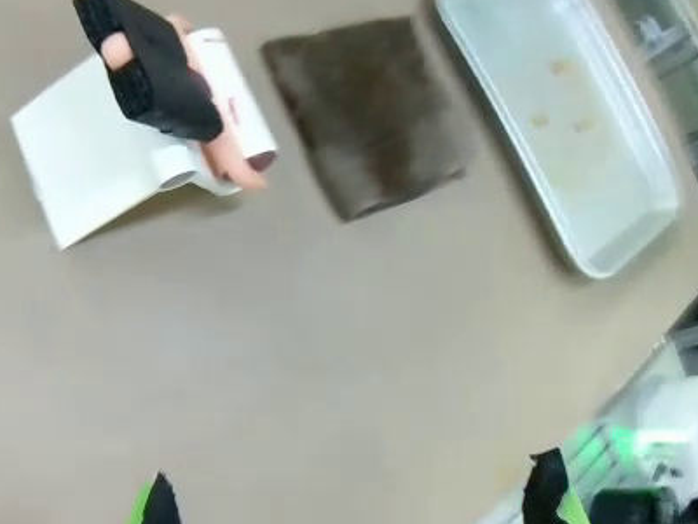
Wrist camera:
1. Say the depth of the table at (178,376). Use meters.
Around 0.404m
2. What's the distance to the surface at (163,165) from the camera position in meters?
Around 0.347m
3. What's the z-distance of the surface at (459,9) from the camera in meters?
Around 0.663m
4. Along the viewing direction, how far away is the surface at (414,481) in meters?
Around 0.478m
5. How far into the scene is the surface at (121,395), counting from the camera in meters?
Around 0.380m
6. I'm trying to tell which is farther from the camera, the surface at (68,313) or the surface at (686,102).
The surface at (686,102)
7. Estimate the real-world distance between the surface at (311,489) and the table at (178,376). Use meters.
Around 0.126m
